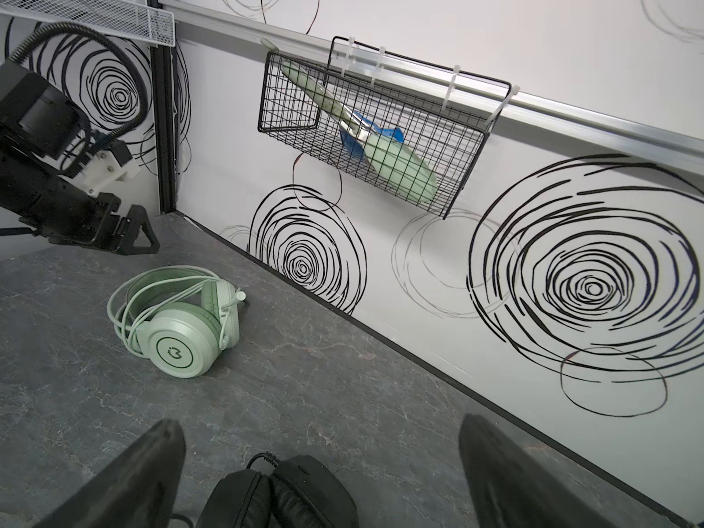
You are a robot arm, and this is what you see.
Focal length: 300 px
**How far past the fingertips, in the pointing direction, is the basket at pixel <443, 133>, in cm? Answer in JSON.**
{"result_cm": 39.9}

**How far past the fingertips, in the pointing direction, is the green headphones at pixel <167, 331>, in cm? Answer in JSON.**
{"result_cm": 24.2}

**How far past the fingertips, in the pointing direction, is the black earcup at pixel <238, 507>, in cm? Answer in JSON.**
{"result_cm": 7.3}

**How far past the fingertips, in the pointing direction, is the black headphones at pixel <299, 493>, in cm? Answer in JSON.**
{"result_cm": 8.8}

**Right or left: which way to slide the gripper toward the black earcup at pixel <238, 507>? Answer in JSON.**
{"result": "left"}

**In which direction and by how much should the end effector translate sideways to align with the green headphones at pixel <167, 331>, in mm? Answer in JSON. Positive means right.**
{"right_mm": -193}

